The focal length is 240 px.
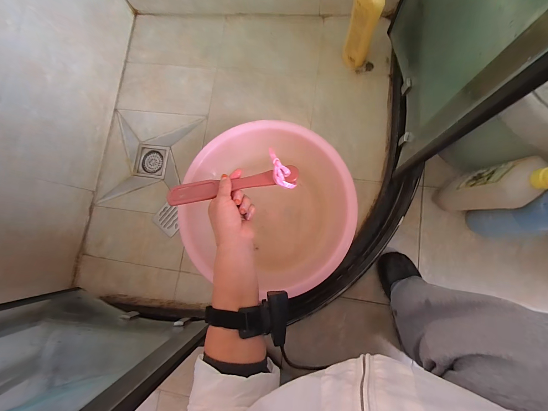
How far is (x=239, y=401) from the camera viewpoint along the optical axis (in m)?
0.258

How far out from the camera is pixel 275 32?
0.682 meters

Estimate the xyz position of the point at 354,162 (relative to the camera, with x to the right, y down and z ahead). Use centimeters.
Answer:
(21.2, -11.4, 63.1)

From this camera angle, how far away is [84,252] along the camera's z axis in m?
0.671

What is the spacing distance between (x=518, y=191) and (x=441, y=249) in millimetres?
222

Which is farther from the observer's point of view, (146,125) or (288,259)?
(146,125)

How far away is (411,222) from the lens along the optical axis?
598 mm

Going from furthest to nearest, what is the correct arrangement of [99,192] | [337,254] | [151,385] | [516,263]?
[99,192]
[516,263]
[337,254]
[151,385]

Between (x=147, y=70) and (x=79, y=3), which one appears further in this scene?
(x=147, y=70)

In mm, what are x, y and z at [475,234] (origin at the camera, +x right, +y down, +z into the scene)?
(482, 70, 573)

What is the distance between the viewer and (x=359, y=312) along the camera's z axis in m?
0.588

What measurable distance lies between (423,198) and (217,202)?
0.522 metres

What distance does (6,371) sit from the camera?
1.631 ft

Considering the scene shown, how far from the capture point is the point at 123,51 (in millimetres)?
690

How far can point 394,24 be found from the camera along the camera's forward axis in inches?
21.94

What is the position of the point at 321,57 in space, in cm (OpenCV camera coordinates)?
(13.3, -41.5, 66.8)

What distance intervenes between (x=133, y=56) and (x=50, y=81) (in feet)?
0.859

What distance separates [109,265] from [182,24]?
72.9cm

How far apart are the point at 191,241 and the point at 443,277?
0.594 metres

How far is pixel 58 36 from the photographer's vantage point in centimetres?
52.9

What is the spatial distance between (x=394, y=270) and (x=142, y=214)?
26.66 inches

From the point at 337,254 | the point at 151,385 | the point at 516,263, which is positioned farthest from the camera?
the point at 516,263
